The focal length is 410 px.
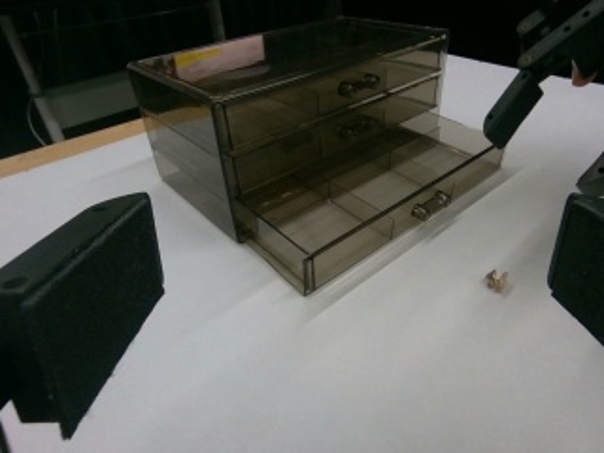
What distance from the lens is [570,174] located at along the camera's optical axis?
34.4 centimetres

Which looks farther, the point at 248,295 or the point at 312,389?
the point at 248,295

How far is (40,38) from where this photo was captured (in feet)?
4.773

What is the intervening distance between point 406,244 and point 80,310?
0.245 meters

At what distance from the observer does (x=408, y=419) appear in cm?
18.7

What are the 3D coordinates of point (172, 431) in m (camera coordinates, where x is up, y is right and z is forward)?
(-0.096, -0.060, 0.194)

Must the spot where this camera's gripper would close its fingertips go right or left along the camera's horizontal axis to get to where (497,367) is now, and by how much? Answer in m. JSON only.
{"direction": "right", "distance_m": 0.084}

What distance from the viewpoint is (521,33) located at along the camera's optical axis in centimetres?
23.2

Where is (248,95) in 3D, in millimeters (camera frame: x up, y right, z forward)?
(80, -32, 252)

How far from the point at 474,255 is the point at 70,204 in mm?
334

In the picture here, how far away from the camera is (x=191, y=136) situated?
0.942 ft

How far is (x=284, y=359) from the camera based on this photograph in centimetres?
22.0

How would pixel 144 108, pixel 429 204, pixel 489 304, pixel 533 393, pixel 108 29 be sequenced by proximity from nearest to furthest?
pixel 533 393
pixel 489 304
pixel 429 204
pixel 144 108
pixel 108 29

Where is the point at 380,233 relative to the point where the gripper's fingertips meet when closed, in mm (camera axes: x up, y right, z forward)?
(-2, 37, 165)

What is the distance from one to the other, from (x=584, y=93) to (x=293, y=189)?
423 millimetres

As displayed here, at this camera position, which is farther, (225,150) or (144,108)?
(144,108)

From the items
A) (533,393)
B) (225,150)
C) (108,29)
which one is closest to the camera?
(533,393)

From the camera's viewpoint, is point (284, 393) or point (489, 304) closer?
point (284, 393)

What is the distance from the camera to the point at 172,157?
33.5 cm

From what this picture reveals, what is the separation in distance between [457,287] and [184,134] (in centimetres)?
21.2

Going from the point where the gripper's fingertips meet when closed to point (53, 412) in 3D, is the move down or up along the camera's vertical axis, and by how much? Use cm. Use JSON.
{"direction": "down", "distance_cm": 2.6}

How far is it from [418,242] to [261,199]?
117 mm

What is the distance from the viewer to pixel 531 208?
1.014 feet

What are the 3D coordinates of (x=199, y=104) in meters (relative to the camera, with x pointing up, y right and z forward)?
(0.075, -0.062, 0.254)

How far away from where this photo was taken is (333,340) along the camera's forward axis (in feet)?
0.744

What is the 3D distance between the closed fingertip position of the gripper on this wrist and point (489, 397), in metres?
0.136

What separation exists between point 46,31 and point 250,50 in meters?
1.492
